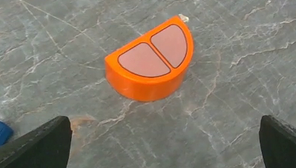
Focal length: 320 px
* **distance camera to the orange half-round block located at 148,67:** 21.2 cm.
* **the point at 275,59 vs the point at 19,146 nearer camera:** The point at 19,146.
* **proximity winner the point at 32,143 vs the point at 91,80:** The point at 32,143.
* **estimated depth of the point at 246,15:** 28.0 cm.
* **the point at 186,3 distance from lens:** 28.0 cm.
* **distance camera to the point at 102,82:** 24.0 cm.
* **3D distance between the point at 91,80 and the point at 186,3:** 10.8 cm.
